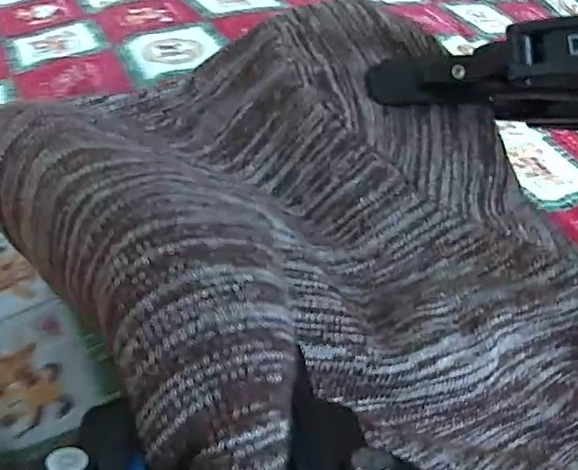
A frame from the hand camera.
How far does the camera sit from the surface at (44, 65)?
0.415 m

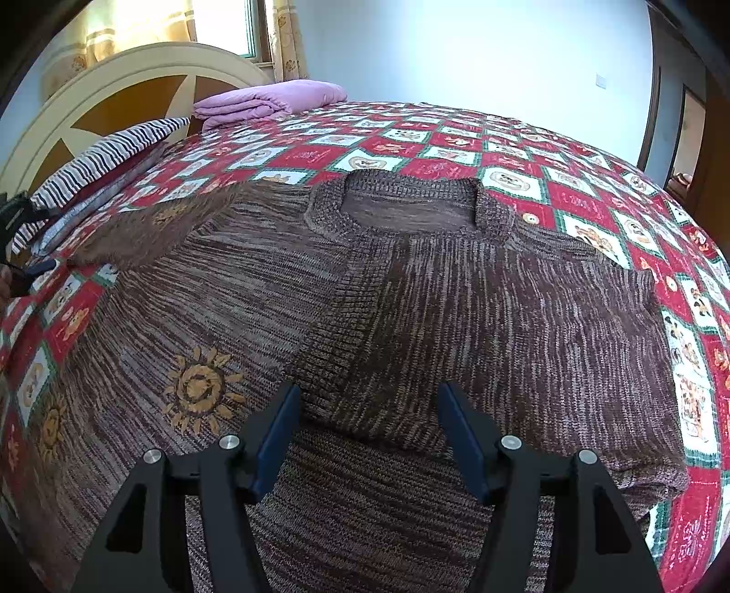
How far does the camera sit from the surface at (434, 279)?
0.155 m

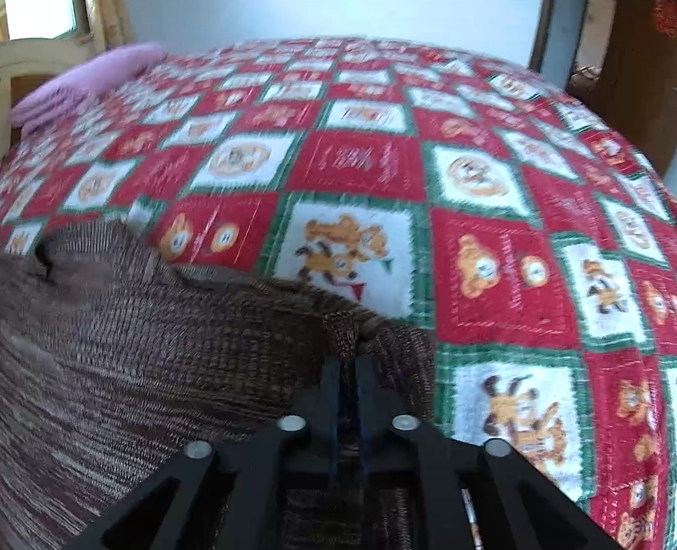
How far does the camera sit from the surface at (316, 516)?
0.079 m

